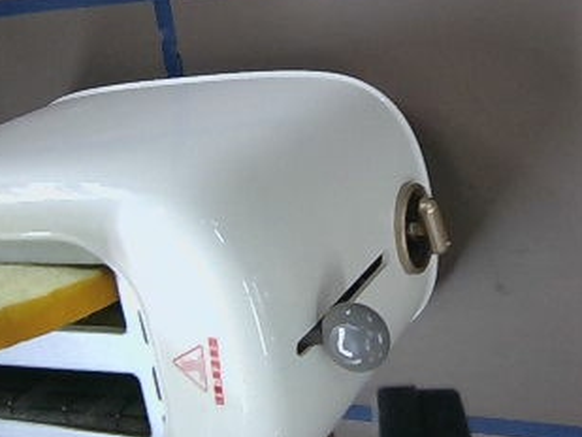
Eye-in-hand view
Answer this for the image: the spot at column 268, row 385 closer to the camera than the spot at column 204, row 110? yes
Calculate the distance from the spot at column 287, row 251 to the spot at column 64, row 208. ~75 millimetres
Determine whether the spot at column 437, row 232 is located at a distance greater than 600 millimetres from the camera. no
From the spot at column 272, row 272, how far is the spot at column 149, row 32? ~207 millimetres
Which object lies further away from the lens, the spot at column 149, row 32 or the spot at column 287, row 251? the spot at column 149, row 32
